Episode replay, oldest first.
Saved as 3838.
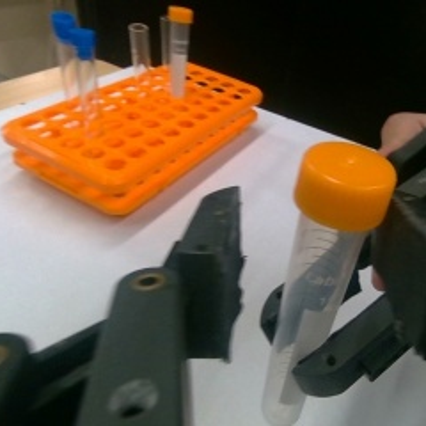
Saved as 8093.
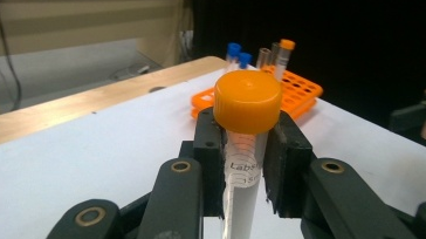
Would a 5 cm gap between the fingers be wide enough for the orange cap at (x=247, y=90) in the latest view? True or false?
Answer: True.
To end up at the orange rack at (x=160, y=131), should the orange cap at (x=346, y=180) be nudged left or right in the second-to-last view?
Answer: left
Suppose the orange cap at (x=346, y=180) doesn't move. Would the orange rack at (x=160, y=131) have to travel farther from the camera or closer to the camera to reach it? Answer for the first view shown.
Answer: closer
